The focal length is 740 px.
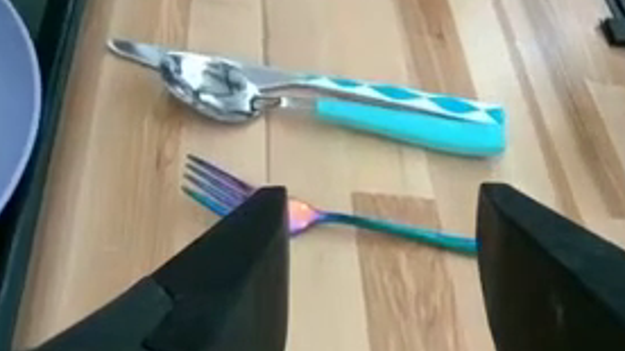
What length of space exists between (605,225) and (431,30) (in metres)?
0.17

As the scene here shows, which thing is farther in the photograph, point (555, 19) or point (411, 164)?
point (555, 19)

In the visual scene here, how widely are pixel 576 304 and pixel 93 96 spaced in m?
0.33

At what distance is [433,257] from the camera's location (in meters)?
0.37

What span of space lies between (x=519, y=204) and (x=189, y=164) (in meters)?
0.28

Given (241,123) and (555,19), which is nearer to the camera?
(241,123)

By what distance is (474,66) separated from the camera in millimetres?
469

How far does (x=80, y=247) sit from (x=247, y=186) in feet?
0.27

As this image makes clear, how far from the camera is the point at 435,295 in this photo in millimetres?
357

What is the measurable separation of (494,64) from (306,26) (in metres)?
0.13

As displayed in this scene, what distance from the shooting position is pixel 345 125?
40.5 centimetres

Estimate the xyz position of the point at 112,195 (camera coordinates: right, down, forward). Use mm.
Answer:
(-92, 9, 342)

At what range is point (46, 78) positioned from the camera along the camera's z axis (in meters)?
0.36

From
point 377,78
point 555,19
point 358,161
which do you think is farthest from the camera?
point 555,19

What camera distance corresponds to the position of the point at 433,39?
47.5cm

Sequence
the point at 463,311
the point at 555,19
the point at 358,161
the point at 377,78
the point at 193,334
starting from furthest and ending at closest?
the point at 555,19 > the point at 377,78 > the point at 358,161 > the point at 463,311 > the point at 193,334

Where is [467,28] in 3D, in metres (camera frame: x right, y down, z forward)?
(0.106, -0.101, 0.494)

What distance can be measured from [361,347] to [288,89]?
148 mm

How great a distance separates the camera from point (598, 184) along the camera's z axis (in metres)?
0.43

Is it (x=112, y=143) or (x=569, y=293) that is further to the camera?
(x=112, y=143)

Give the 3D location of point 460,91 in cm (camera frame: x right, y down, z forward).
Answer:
(9.2, -5.2, 45.2)

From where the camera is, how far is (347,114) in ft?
1.32

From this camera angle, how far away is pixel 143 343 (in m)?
0.06
